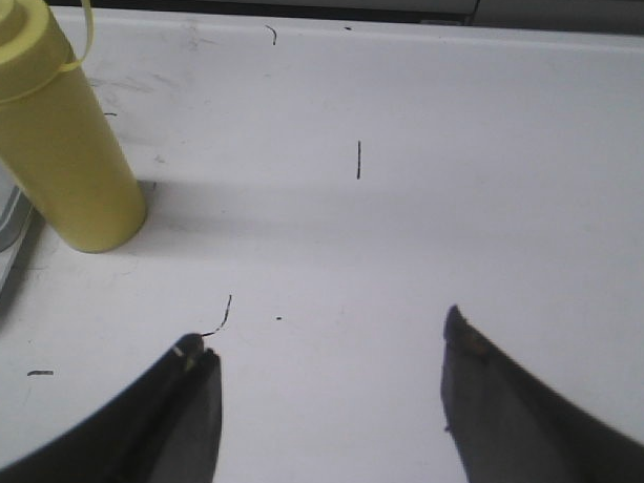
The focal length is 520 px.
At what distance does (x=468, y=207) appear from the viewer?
396mm

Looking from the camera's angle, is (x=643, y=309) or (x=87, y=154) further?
(x=643, y=309)

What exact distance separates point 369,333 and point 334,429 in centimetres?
6.5

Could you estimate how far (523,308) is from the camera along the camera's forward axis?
1.167ft

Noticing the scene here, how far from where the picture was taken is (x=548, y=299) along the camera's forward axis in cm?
36.0

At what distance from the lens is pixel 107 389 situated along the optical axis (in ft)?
1.051

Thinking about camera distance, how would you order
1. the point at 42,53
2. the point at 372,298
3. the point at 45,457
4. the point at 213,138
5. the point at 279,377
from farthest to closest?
the point at 213,138 → the point at 372,298 → the point at 279,377 → the point at 42,53 → the point at 45,457

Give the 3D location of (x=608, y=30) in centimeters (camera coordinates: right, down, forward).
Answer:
(27.9, -20.5, 50.3)

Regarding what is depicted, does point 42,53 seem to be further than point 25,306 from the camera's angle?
No

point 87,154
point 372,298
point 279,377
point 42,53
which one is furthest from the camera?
point 372,298

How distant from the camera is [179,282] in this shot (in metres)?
0.357

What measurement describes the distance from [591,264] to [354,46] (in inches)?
10.90

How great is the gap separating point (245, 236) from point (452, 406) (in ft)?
0.930

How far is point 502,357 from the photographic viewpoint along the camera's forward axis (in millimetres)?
97

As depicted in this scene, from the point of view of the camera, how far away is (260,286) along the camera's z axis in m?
0.358

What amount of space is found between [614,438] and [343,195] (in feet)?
1.094

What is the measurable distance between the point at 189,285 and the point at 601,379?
274 mm

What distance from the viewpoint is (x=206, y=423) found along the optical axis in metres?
0.105

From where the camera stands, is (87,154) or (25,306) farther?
(25,306)

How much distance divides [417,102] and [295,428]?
28.7 centimetres

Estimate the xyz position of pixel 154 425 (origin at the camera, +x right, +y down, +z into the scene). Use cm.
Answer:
(-2.5, 2.8, 7.9)

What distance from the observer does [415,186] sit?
1.328ft

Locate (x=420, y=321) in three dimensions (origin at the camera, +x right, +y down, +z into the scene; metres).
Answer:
(0.066, 0.054, 0.350)
